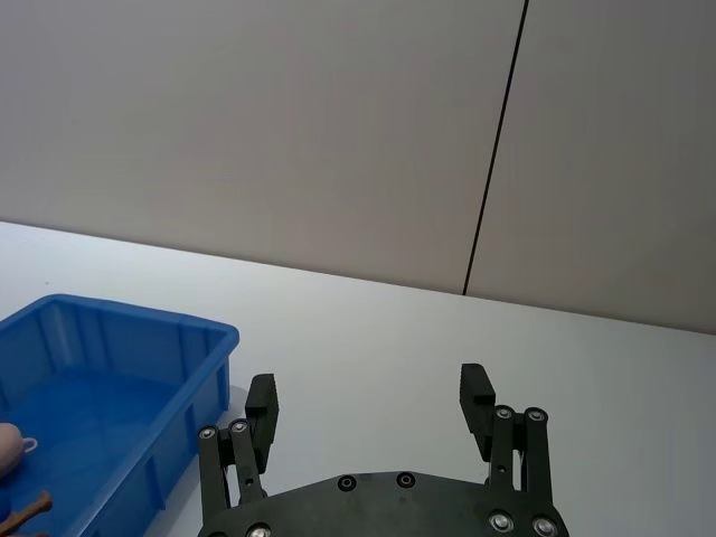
Camera distance of the spot at (x=423, y=354)?
Options: 23.9 cm | 89.4 cm | 12.3 cm | 46.2 cm
46.2 cm
Give me the range from the camera to the spot at (x=123, y=463).
Options: 5.2 cm | 23.9 cm | 11.1 cm
23.9 cm
please estimate depth for the spot at (x=59, y=91)
Options: 115.8 cm | 485.7 cm | 237.1 cm | 56.5 cm
56.5 cm
How much distance separates the camera from the spot at (x=636, y=496)?
Options: 8.4 cm | 16.6 cm | 32.9 cm
32.9 cm
How far is the spot at (x=467, y=229) away from the spot at (x=636, y=496)?
Options: 22.7 cm | 32.3 cm
32.3 cm
The spot at (x=237, y=265) is how far from the camera?
Options: 59.9 cm | 7.9 cm | 30.5 cm | 15.5 cm
59.9 cm
